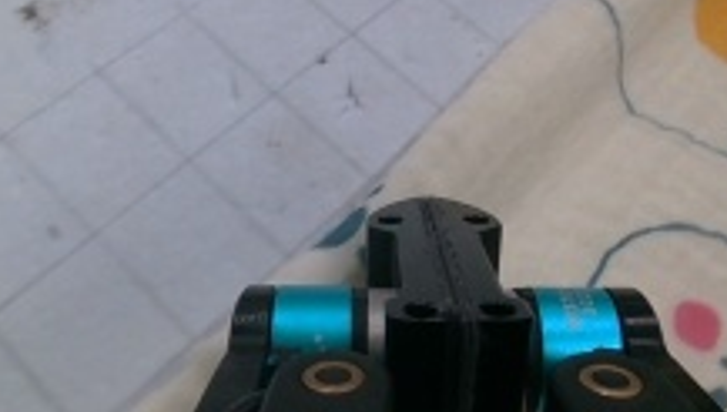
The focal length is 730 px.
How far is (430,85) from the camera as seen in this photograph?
0.441 ft

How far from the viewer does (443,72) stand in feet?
0.45

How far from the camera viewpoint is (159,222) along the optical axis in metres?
0.12

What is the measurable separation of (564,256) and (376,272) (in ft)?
0.14

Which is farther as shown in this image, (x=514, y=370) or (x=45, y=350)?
(x=45, y=350)

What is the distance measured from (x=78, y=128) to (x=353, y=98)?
4.7 centimetres

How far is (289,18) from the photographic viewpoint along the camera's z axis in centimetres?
13.7

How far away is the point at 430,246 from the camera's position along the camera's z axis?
89 mm

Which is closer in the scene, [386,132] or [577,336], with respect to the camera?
[577,336]

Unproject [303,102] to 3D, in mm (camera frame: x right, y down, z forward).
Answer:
(-11, -18, 129)

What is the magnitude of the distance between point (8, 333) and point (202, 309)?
2.8cm

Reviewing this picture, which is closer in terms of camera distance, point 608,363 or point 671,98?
point 608,363

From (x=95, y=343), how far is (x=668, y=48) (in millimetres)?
119

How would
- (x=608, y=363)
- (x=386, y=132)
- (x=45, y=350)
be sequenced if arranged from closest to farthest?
1. (x=608, y=363)
2. (x=45, y=350)
3. (x=386, y=132)

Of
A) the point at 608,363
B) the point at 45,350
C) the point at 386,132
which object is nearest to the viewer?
the point at 608,363

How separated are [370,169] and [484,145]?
20mm

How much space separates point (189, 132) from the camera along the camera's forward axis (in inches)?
4.87

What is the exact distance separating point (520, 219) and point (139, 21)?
3.03 inches

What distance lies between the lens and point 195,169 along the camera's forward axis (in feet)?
0.40

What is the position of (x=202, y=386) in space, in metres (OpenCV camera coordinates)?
(-0.023, 0.026, 0.105)

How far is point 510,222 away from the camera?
122mm

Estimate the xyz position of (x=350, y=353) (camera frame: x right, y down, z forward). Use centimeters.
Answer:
(-0.1, 1.4, 7.1)

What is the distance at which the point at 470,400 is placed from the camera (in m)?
0.07
